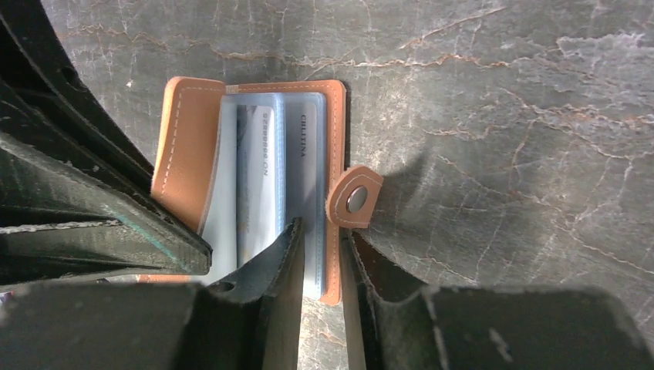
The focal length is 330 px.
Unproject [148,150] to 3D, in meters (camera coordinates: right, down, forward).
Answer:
(-0.112, -0.023, 0.211)

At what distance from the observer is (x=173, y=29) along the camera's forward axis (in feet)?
0.60

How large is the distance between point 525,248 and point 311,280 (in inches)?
3.52

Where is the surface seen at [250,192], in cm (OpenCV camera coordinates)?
(-3.4, 0.3, 15.1)

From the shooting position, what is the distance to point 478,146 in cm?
12.2

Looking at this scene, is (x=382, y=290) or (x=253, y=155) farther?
(x=253, y=155)

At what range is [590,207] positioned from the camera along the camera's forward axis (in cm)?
10.9

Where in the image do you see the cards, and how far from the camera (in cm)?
[262,169], 14.4 cm

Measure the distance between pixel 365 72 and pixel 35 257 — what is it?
0.461 ft

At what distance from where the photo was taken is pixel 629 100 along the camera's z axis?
0.328 ft

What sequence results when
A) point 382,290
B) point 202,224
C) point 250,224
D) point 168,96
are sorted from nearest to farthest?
point 382,290 < point 168,96 < point 202,224 < point 250,224

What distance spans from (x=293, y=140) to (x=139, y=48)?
0.428 ft

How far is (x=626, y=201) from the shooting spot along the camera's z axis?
10.5cm

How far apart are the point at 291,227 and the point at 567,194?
9.7cm

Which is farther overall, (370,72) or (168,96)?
(370,72)

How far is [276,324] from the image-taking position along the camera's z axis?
6.2cm

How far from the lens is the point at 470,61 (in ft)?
0.39

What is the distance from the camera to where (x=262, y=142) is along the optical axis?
5.51 inches
